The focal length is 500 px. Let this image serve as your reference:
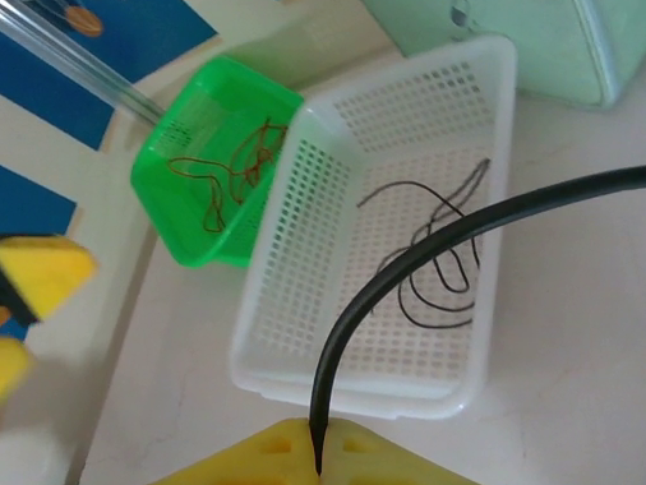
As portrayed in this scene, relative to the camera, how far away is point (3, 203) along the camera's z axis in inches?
30.64

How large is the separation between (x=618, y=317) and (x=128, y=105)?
2.916ft

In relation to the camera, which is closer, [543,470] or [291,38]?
[543,470]

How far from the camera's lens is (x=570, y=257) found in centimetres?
44.0

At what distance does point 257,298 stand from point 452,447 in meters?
0.24

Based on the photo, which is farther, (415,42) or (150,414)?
(150,414)

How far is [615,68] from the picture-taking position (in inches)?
16.93

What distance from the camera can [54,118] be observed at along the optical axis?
86.0 cm

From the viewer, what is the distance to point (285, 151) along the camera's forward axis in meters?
0.58

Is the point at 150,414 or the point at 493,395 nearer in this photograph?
the point at 493,395

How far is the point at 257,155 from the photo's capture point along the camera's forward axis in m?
0.80

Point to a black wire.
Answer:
(418, 257)

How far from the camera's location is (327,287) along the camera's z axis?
0.58 meters

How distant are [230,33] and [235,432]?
59.1cm

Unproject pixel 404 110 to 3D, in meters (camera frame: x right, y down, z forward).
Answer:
(0.089, -0.145, 0.560)

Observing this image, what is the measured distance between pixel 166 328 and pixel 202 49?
460mm

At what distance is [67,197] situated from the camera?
2.823ft

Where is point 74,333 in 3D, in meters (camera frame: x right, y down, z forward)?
(-0.431, 0.158, 0.849)
